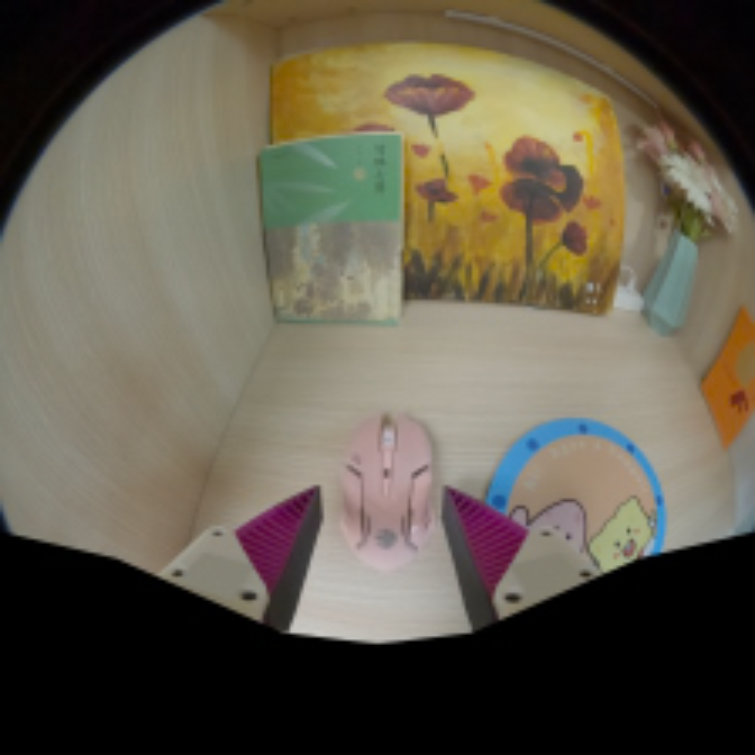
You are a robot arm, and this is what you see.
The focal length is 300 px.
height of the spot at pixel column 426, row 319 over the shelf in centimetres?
0
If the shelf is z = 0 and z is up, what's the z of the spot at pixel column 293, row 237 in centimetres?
11
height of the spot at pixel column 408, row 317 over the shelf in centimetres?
0
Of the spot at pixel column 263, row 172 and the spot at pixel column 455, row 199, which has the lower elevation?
spot at pixel column 455, row 199
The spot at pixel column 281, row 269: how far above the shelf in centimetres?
7
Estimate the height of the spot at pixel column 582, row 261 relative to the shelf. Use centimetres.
9
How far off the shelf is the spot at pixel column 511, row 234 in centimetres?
11
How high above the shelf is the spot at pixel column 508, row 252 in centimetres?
8
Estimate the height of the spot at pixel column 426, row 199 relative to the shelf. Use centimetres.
14
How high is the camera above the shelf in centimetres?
22
